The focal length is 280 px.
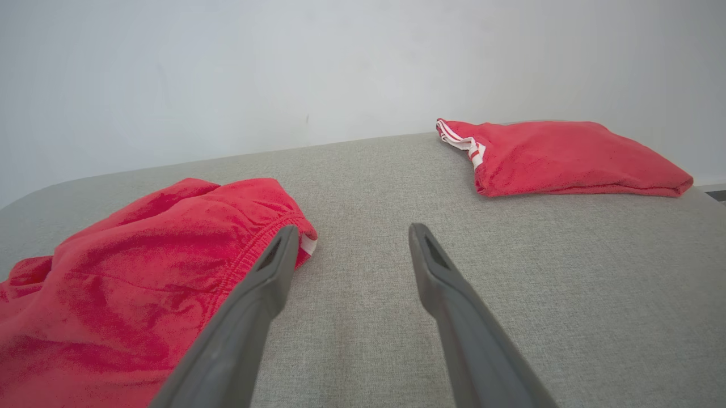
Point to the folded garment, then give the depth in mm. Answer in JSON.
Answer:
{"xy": [566, 159], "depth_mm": 271}

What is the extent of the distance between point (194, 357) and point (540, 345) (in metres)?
0.188

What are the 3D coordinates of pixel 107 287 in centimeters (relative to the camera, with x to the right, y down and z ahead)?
(-16.3, 4.1, 17.0)

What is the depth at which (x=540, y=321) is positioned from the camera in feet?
0.588

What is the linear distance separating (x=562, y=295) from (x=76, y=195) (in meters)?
0.639

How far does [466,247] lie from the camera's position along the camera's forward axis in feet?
0.758

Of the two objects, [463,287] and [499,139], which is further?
[499,139]

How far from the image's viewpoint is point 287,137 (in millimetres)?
619

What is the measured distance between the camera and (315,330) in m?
0.192

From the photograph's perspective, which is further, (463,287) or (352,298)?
(352,298)

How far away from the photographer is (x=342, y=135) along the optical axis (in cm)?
61.4

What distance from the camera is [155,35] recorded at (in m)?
0.505

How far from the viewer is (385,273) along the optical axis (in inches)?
8.64

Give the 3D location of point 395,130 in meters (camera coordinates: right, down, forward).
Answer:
(0.068, -0.205, 0.604)

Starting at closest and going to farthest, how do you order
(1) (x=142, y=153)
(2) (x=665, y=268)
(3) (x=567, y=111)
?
1. (2) (x=665, y=268)
2. (3) (x=567, y=111)
3. (1) (x=142, y=153)

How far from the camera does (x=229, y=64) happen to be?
0.535 metres

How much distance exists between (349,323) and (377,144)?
30.2cm

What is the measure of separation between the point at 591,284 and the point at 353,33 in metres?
0.530
